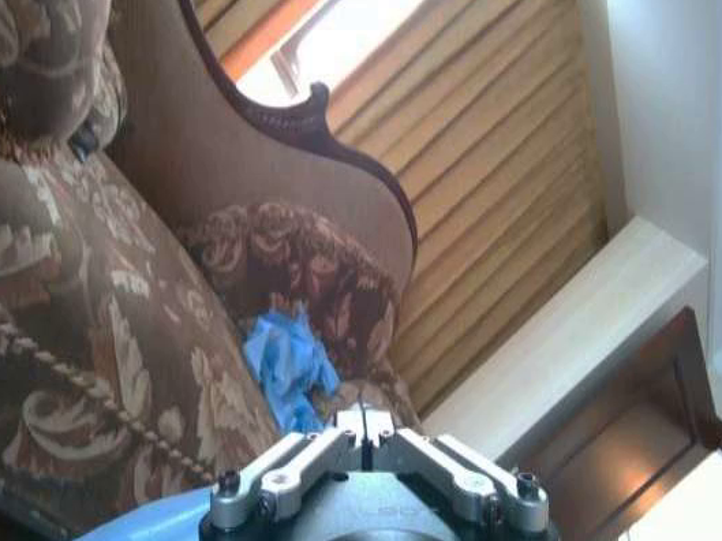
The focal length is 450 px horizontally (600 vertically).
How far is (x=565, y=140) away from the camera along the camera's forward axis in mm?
2902

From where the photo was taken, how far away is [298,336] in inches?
51.31

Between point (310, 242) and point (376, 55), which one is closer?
point (310, 242)

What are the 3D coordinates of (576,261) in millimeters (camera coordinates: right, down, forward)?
(1602, -50, 3355)

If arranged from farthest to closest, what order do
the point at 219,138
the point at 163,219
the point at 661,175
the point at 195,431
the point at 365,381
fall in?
1. the point at 661,175
2. the point at 365,381
3. the point at 219,138
4. the point at 163,219
5. the point at 195,431

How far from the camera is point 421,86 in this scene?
7.836 feet

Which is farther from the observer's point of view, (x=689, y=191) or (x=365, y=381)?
(x=689, y=191)

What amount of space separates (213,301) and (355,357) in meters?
0.619

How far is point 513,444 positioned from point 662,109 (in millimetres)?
1486

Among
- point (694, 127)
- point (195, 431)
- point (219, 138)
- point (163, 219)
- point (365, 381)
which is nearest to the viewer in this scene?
point (195, 431)

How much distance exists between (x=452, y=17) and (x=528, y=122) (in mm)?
757

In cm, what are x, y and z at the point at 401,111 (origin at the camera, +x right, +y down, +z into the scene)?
(22.0, -64.4, 240.2)

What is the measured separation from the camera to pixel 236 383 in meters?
0.930

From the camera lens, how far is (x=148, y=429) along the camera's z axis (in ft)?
2.089

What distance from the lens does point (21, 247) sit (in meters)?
0.525

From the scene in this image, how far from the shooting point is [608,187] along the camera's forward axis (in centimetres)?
300.7

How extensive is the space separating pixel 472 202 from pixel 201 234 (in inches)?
77.26

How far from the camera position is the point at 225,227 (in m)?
1.274

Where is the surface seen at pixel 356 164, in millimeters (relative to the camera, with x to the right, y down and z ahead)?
(-17, -318, 1775)

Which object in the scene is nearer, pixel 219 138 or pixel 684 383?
pixel 219 138

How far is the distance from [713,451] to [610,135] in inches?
59.38

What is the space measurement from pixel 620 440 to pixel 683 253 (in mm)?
833

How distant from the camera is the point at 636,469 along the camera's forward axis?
103.17 inches
